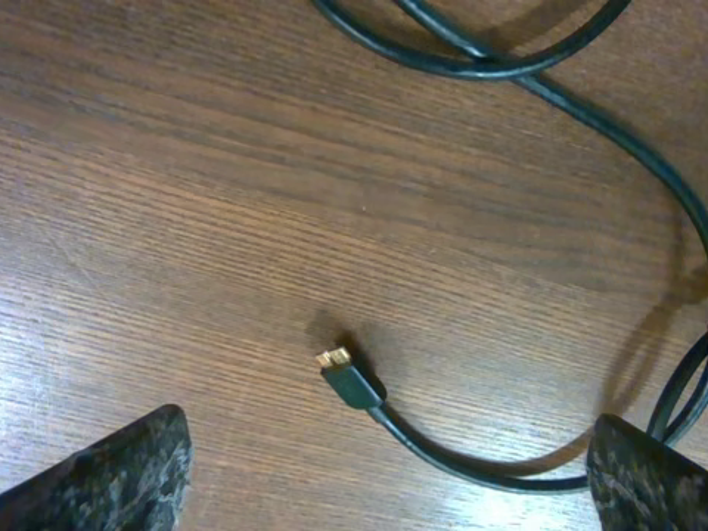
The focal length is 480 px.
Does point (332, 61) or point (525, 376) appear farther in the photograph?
point (525, 376)

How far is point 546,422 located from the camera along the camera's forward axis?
18.3 centimetres

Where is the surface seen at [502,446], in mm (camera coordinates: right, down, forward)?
(59, 72, 184)

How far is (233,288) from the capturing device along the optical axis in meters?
0.169

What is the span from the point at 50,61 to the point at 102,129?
0.024 metres

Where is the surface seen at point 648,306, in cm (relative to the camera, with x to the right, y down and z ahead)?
(11.4, 1.6, 17.4)

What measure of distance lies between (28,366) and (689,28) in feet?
0.842

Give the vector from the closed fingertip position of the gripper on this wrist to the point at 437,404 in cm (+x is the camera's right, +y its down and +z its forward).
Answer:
(2.4, 1.9, 8.5)

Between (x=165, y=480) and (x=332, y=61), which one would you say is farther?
(x=332, y=61)

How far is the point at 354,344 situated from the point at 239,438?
0.055m

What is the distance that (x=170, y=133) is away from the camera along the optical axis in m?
0.159

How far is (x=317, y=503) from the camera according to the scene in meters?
0.187

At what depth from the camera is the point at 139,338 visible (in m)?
0.172

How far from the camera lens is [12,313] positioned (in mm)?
169

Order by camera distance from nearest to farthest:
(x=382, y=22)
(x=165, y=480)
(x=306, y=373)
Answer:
(x=165, y=480) < (x=382, y=22) < (x=306, y=373)

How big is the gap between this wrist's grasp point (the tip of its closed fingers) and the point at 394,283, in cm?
8.0

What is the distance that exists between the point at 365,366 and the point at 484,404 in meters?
0.049

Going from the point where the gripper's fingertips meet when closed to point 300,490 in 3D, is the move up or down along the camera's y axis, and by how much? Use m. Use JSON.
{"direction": "down", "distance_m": 0.052}

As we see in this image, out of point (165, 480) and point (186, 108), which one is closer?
point (165, 480)

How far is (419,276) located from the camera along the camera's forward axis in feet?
0.557

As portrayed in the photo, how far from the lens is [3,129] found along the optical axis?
158 mm

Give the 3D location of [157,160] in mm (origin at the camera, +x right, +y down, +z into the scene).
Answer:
(-63, -34, 160)

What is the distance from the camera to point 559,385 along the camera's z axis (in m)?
0.180

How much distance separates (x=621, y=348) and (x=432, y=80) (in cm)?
12.4

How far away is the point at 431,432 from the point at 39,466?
14.2 centimetres

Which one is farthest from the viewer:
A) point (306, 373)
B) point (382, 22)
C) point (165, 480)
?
point (306, 373)

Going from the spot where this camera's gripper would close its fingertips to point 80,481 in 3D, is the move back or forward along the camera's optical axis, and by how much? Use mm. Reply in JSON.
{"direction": "back", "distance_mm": 28}
